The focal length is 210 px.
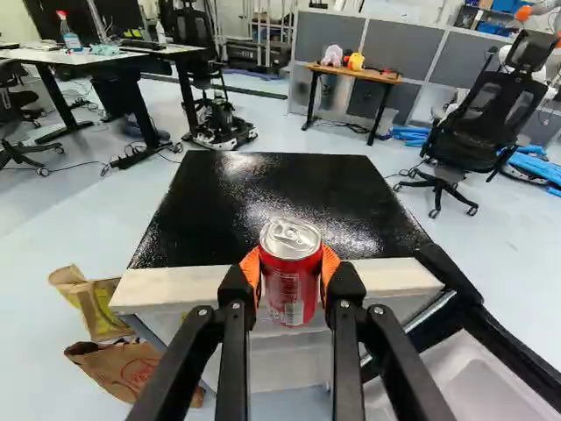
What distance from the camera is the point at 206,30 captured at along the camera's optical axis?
6.953 ft

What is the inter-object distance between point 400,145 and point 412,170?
2.534ft

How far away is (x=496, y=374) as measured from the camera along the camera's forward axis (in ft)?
0.843

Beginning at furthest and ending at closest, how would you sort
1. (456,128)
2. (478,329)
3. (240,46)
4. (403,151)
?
(240,46) > (403,151) > (456,128) > (478,329)

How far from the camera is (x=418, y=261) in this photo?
32.2cm

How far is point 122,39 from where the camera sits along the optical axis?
1643 mm

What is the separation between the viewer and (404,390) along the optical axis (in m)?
0.088

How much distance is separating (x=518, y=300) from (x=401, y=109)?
2.456 metres

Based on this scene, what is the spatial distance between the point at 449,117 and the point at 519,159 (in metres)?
1.657

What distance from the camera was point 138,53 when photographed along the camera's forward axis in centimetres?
145.2

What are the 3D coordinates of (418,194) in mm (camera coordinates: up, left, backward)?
(231, -1196, -1941)

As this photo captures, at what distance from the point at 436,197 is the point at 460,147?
1.375 ft

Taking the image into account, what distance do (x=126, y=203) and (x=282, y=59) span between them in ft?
16.252

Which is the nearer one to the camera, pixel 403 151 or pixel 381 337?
pixel 381 337

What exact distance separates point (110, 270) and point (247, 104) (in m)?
3.089

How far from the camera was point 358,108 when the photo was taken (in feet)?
9.176

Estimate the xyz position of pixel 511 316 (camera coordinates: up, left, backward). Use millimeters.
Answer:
(-546, -1249, -1145)

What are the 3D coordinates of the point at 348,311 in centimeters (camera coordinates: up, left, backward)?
(-5.4, -3.4, -12.2)

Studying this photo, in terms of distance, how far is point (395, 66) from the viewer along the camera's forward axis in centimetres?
245.9

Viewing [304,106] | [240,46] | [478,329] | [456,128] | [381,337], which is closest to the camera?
[381,337]

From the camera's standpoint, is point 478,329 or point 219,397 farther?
point 478,329

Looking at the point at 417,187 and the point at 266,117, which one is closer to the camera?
the point at 417,187

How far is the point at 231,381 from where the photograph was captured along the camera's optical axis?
88 millimetres
